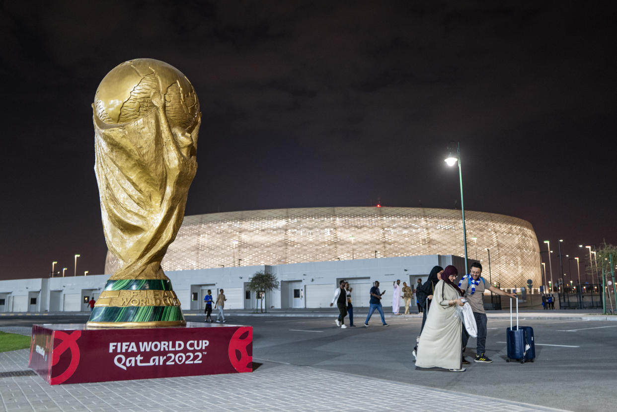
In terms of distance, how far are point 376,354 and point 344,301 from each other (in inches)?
268

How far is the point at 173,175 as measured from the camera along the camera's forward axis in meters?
7.86

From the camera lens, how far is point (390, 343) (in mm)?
11391

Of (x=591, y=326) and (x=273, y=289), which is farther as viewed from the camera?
(x=273, y=289)

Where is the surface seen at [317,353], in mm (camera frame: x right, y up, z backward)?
(182, -2915, -9875)

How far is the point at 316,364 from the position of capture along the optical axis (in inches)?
327

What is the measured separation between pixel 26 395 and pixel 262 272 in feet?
140

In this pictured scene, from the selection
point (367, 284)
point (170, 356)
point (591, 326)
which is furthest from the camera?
point (367, 284)

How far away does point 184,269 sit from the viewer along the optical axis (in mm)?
73938

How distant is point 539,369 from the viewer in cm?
716

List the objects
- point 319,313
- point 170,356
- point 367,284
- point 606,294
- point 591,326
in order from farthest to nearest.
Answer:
point 367,284
point 319,313
point 606,294
point 591,326
point 170,356

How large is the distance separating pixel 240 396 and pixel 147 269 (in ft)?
10.2

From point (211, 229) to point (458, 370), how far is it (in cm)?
6791

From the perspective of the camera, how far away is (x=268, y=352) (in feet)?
33.6

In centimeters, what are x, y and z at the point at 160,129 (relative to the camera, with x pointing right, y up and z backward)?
(-230, 118, -775)

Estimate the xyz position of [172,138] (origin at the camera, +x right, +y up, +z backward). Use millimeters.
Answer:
(-2130, 1048, -7781)

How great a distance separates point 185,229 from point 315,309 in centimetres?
3861

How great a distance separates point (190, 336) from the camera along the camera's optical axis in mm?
6867

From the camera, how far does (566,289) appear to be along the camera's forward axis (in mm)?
36875

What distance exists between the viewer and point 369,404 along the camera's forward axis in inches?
192

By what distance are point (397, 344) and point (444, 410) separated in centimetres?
674

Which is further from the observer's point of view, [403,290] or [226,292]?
[226,292]

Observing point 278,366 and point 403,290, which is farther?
point 403,290
